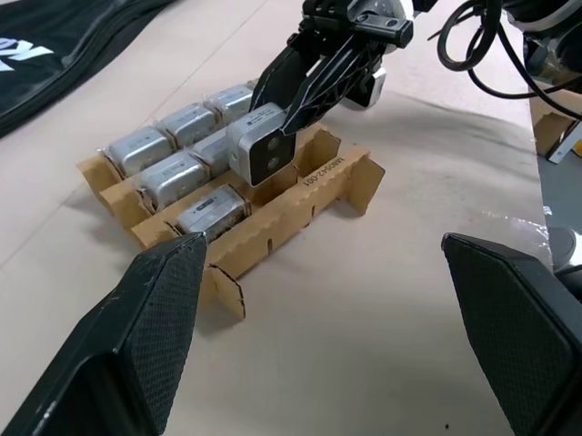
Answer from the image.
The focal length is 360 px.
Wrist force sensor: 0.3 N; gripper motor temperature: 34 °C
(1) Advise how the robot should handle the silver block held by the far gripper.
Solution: Keep a firm but gentle grip on its sides and lower it slowly so that it doesn't knock the other blocks.
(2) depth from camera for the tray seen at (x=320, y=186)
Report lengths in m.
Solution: ~0.26 m.
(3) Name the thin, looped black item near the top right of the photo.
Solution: A cable
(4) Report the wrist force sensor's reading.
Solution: The wrist force sensor reads 0.3 N.
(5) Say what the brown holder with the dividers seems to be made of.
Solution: It seems to be made of cardboard.
